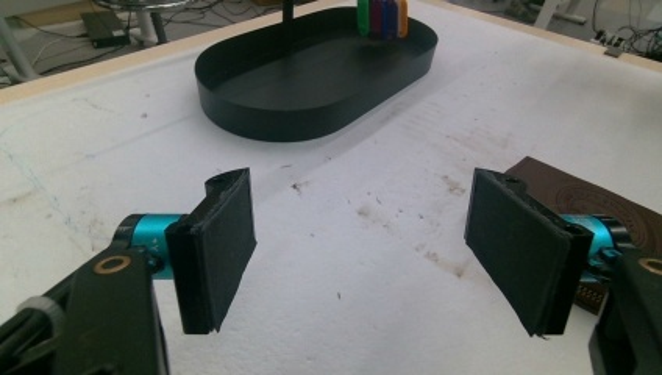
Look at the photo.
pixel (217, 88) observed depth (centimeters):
32.6
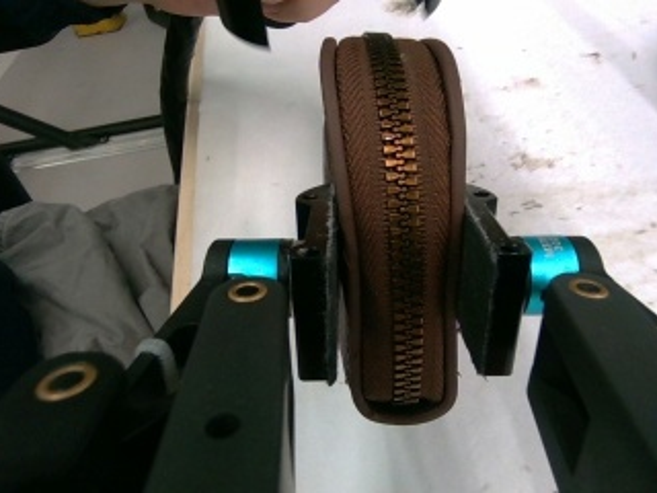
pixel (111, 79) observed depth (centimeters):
178.3
